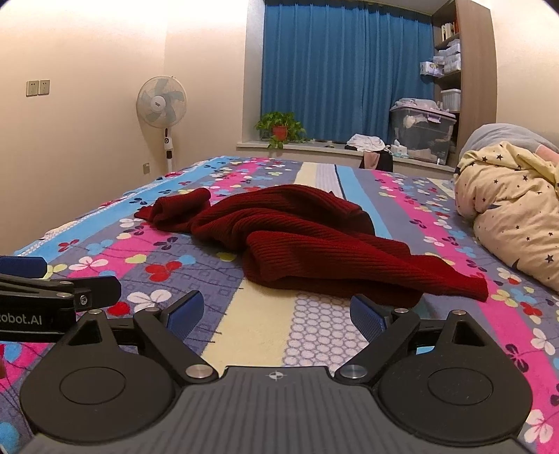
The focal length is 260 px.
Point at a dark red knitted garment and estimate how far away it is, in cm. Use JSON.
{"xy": [299, 237], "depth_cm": 39.1}
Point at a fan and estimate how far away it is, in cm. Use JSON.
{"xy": [161, 98], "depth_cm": 170.8}
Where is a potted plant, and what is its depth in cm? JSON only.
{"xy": [284, 128], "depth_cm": 218.2}
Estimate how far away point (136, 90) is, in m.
1.681
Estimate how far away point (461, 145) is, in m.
1.753
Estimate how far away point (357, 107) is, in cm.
234.7
